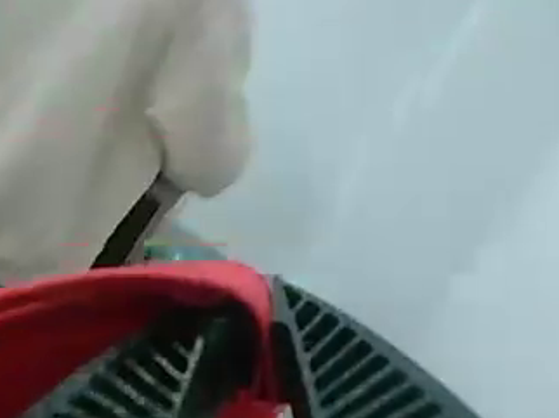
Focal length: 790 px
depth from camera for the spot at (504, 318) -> 1.39 meters
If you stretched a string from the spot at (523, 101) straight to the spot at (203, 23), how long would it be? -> 1.05 meters
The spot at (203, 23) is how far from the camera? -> 0.88 meters
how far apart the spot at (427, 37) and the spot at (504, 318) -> 0.88 meters
